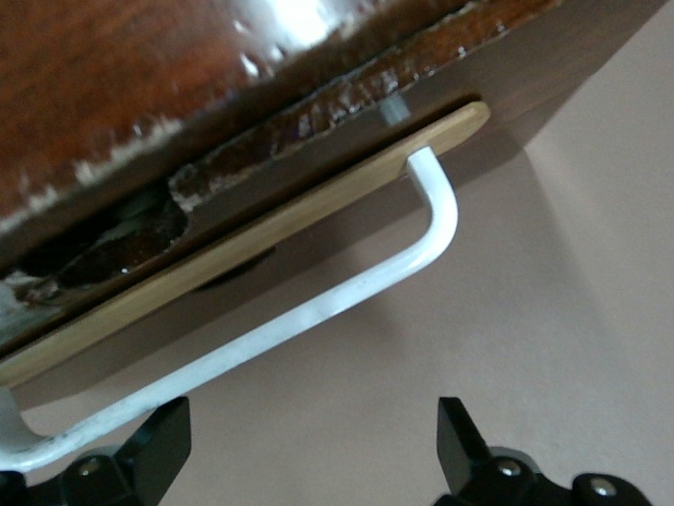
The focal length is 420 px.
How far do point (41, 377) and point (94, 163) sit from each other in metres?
0.275

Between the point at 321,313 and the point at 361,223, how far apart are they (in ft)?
0.522

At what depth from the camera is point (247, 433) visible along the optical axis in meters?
0.275

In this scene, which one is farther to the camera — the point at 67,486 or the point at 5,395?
the point at 5,395

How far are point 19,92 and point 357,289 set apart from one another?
86mm

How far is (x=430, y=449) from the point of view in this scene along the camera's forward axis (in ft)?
0.855

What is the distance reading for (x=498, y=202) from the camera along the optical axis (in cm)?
27.3

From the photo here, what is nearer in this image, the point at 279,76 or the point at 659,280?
the point at 279,76

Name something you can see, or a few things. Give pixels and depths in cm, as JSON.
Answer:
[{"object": "drawer", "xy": [240, 250], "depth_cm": 13.7}, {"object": "handle bar", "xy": [305, 320], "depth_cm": 12.2}]

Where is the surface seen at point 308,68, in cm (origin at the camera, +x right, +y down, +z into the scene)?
(-0.5, -3.3, 7.5)

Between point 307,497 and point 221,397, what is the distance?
0.084 meters

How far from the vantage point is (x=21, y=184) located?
74mm

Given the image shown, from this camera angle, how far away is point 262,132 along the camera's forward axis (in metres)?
0.084

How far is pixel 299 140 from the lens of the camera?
0.086 meters

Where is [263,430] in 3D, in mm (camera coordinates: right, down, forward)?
(-48, 116, 274)

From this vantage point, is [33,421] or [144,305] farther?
[33,421]

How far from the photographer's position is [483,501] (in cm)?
9.3

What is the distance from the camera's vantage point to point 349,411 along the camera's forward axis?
0.269 metres
